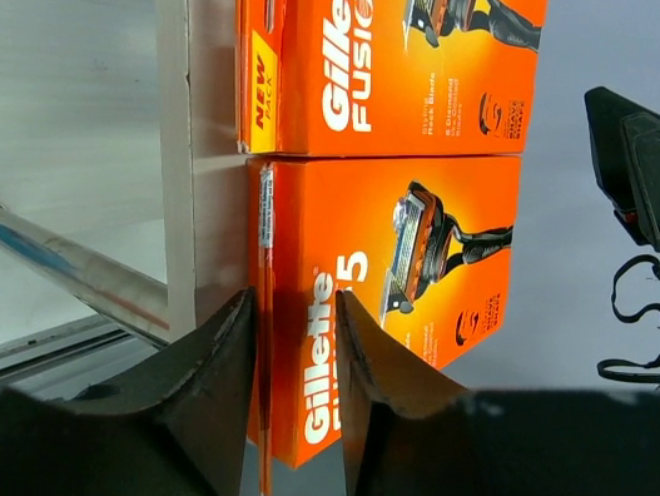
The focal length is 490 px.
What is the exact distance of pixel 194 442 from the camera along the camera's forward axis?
0.068m

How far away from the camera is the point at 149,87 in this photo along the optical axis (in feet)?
1.373

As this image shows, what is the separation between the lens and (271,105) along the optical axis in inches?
5.05

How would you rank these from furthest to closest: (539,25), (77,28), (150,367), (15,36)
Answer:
1. (77,28)
2. (15,36)
3. (539,25)
4. (150,367)

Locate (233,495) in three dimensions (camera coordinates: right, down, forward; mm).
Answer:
(-20, 51, 102)

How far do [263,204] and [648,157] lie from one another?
0.260 metres

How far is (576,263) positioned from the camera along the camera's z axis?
28.57 inches

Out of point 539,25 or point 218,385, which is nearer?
point 218,385

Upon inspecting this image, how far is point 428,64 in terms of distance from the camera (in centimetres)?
17.8

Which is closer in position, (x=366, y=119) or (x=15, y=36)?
(x=366, y=119)

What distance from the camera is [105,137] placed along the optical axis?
1.306 ft

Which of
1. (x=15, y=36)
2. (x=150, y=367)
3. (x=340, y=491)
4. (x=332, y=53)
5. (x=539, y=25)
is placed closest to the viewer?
(x=150, y=367)

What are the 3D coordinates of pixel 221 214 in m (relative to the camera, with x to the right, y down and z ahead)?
(-0.032, -0.010, 0.143)

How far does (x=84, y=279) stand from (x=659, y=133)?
1.039ft

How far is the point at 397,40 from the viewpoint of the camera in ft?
0.526

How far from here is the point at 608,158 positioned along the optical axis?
356mm

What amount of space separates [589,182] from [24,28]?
27.18 inches

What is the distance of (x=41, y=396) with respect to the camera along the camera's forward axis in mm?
464

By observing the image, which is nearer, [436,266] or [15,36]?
[436,266]

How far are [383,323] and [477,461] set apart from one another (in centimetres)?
15.3

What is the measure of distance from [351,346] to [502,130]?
17.6 centimetres

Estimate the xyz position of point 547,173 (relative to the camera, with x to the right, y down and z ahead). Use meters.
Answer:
(0.325, -0.111, 0.739)

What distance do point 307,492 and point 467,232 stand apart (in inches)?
22.95
